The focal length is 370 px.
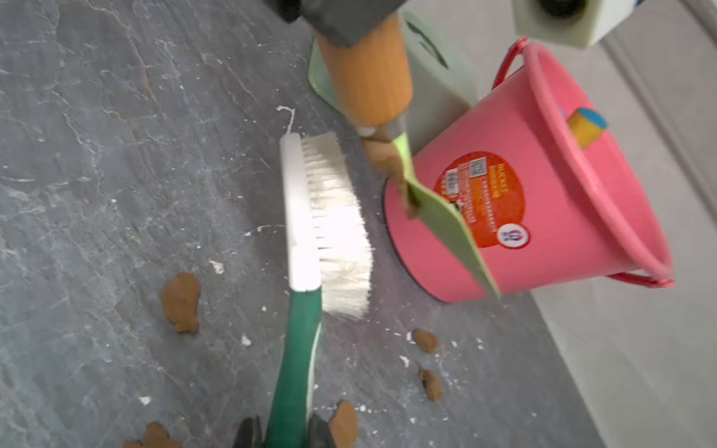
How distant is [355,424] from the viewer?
0.277 meters

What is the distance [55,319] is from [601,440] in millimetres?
700

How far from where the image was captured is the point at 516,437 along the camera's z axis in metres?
0.437

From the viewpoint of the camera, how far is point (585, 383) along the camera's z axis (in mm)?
639

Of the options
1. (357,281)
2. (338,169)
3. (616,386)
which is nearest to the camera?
(357,281)

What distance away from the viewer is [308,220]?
12.2 cm

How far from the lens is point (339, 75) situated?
106 millimetres

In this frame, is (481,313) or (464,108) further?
(481,313)

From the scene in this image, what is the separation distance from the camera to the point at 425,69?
40.1cm

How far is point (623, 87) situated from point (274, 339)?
0.585 meters

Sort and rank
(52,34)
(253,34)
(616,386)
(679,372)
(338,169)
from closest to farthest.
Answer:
1. (338,169)
2. (52,34)
3. (253,34)
4. (679,372)
5. (616,386)

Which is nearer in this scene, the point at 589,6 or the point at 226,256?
the point at 589,6

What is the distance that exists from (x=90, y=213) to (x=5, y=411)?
0.335 ft

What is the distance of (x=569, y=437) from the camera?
1.743ft

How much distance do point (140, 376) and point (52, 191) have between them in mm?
112

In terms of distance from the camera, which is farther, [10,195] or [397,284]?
[397,284]

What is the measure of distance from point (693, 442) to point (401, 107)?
697mm

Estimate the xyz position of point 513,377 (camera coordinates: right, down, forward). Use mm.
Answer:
(179, 173, 484)

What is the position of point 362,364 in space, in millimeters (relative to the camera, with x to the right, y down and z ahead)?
(0, 109, 310)

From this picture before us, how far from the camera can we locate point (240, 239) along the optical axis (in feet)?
0.873

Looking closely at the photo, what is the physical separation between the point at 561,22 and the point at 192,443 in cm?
25.0

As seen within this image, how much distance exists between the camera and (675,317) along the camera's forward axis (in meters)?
0.579

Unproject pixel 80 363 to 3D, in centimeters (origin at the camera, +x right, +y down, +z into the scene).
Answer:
(-14.3, 6.8, 16.5)
